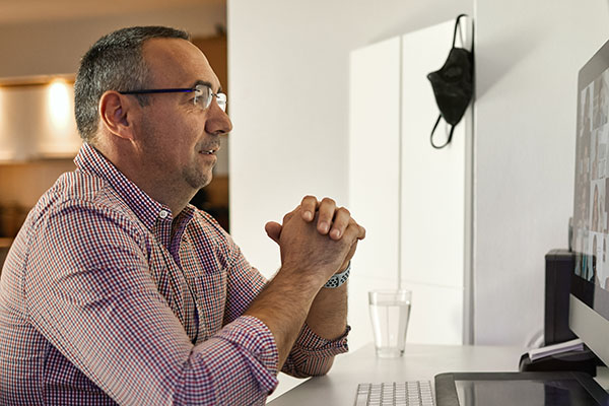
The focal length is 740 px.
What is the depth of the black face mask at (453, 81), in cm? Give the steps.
Opposite edges: (466, 14), (435, 148)
Physical span ≈ 37.6 cm
Span in pixels = √((466 - 435)² + (148 - 14)²) = 138 px
Distance from the camera = focal length · physical span / span in pixels = 740 · 37.6 / 138 = 201.6 cm
